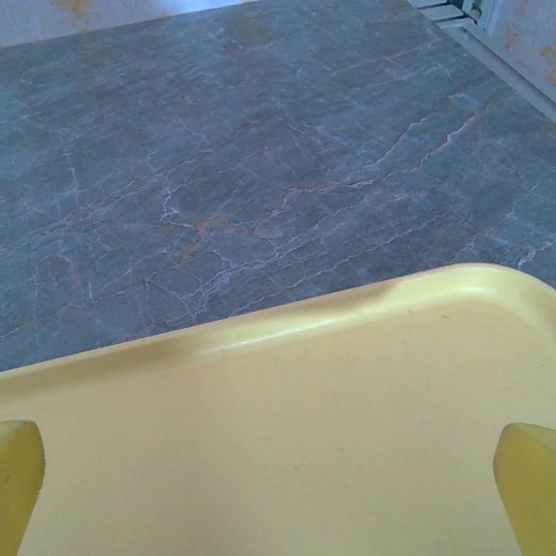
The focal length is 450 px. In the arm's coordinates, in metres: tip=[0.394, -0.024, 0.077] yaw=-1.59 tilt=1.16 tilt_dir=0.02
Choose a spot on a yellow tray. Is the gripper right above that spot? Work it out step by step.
Yellow tray: pixel (331, 423)
Going straight down, the gripper lands at: (288, 512)
Error right in the picture ≈ 0.015 m
Error up in the picture ≈ 0.027 m
Picture right, in the arm's axes = (cos(yaw), sin(yaw)) = (cos(-1.59), sin(-1.59)) = (-0.019, -1.000)
Picture up, in the arm's axes = (-sin(yaw), cos(yaw)) = (1.000, -0.019)
Move = error right × picture right + error up × picture up = 0.015 × (-0.019, -1.000) + 0.027 × (1.000, -0.019) = (0.027, -0.016) m
New position = tip + move = (0.394, -0.024) + (0.027, -0.016) = (0.421, -0.040) m
Distance to move = √(0.027² + (-0.016)²) = 0.031 m
Lined up (within 0.02 m)? 0.031 ≥ 0.02, so no
